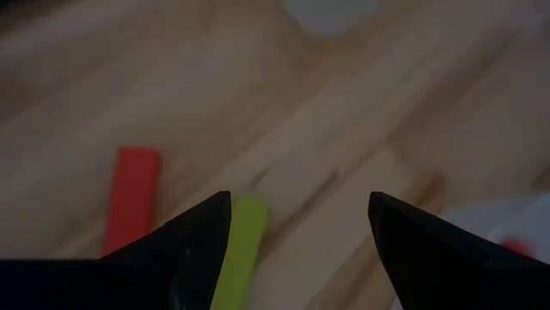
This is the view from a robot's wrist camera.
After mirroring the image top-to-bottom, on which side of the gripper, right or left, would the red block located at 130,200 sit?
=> left
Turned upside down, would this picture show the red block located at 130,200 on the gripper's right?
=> yes
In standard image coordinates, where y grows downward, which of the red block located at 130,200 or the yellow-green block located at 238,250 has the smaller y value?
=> the red block
